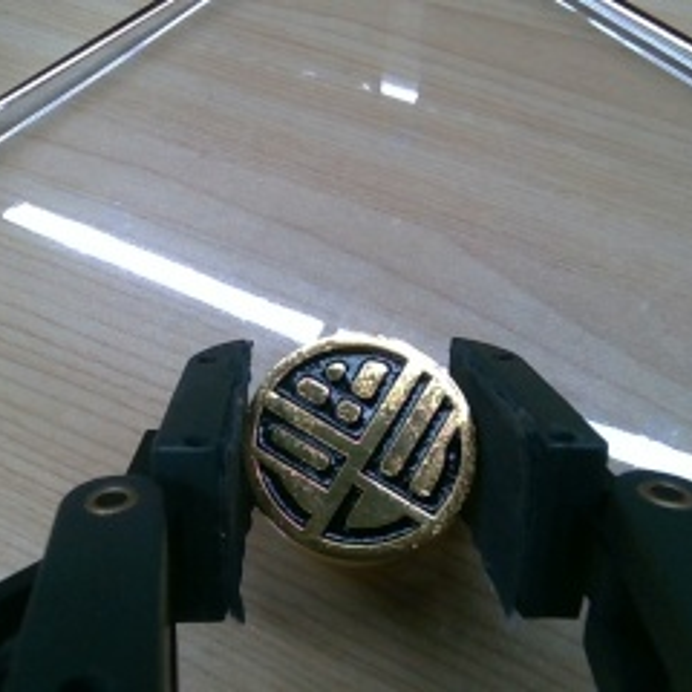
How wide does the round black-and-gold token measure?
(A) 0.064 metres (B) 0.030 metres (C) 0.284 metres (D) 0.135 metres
(B) 0.030 metres
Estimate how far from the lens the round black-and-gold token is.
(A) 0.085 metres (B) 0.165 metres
(A) 0.085 metres
